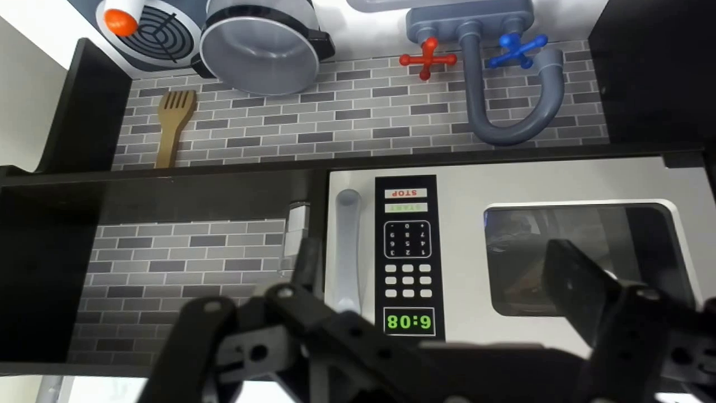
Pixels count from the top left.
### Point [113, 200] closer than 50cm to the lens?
yes

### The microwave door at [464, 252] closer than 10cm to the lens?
no

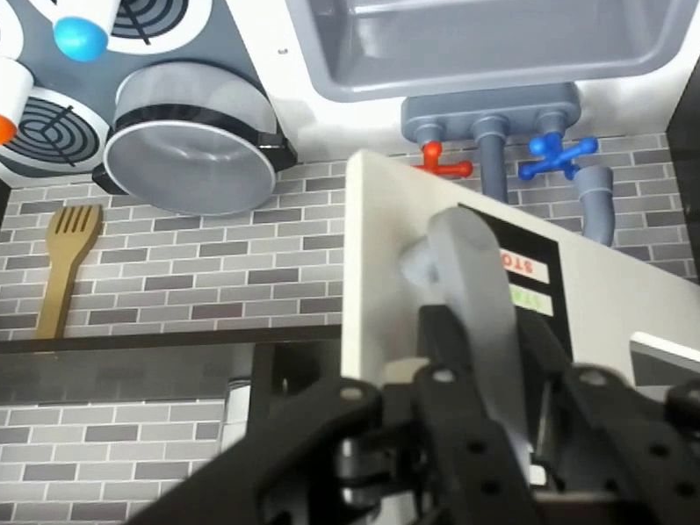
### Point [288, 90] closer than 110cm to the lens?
yes

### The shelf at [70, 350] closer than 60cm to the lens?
yes

